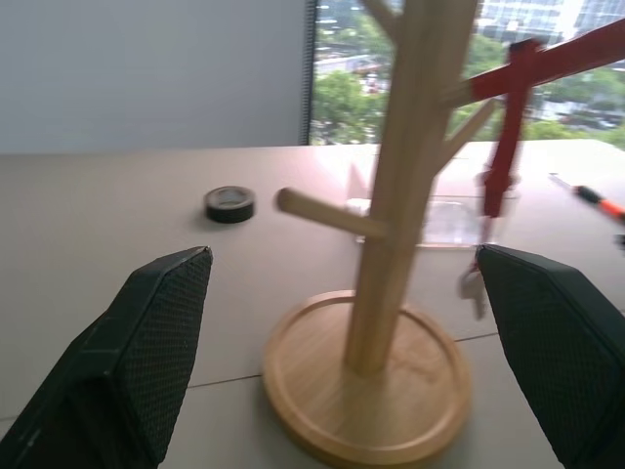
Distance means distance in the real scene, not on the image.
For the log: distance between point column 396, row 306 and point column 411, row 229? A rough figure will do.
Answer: Approx. 6 cm.
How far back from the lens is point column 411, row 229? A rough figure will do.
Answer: Approx. 20 cm.
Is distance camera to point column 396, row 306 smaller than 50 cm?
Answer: Yes.
